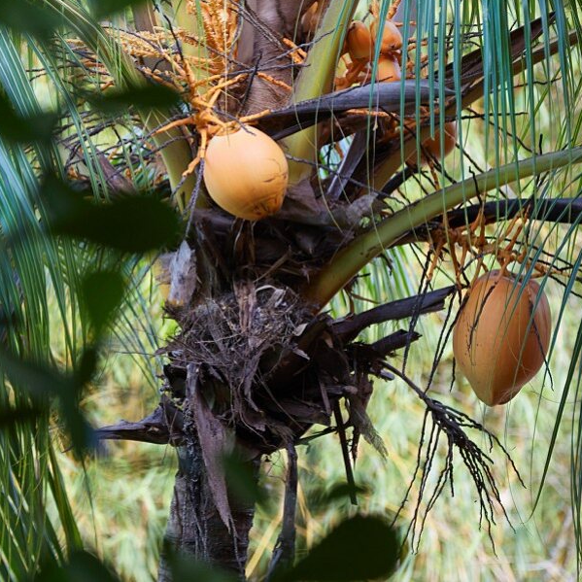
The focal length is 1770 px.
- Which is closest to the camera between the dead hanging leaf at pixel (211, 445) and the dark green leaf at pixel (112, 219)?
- the dark green leaf
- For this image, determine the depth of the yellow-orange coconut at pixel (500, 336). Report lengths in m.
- ~2.81 m
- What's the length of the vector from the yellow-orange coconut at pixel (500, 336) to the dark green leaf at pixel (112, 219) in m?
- ~1.52 m
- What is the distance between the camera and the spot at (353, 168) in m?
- ~3.04 m
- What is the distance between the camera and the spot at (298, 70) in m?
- ~3.00 m
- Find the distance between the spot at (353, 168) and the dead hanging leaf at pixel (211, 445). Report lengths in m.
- ~0.54 m
